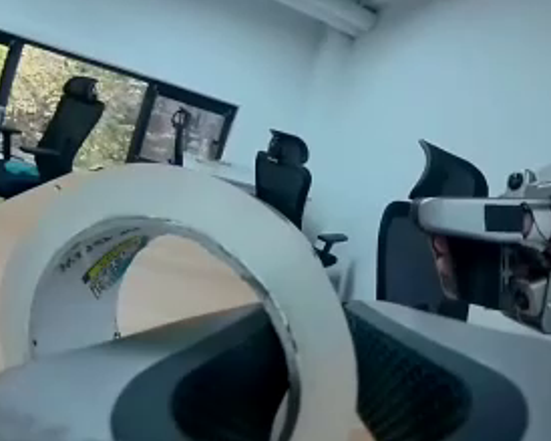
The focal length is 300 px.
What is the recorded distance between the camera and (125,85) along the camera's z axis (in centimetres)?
267.1

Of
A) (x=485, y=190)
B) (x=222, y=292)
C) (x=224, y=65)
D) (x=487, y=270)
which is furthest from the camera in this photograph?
(x=224, y=65)

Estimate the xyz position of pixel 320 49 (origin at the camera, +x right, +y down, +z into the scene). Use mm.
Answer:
(452, -1740, 2748)

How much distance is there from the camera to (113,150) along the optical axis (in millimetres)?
2869

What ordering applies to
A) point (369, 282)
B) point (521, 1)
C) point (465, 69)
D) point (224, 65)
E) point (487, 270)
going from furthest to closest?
point (224, 65) → point (369, 282) → point (465, 69) → point (521, 1) → point (487, 270)

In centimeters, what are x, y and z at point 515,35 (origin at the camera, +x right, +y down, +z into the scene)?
(108.9, -78.0, 94.9)

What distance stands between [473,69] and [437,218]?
1512mm

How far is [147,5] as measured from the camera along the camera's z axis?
7.659 feet

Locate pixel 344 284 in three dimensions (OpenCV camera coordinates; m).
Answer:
(0.450, 0.435, 2.015)

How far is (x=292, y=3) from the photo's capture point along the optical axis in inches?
85.28

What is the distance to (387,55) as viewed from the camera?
6.263 feet

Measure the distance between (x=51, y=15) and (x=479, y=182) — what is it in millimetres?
3604

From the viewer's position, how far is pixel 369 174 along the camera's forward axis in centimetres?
195.5

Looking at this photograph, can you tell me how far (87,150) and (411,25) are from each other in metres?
3.155

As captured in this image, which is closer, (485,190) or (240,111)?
(485,190)

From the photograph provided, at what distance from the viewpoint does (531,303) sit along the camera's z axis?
19.2 centimetres

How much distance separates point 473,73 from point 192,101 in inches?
99.38

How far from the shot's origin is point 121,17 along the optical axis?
2.326 metres

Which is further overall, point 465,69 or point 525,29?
point 465,69

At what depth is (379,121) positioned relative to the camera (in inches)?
75.58

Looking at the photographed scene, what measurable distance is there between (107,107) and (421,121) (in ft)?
9.319

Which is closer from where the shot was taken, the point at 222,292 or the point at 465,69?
the point at 222,292

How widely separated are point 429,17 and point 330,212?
157.4 centimetres
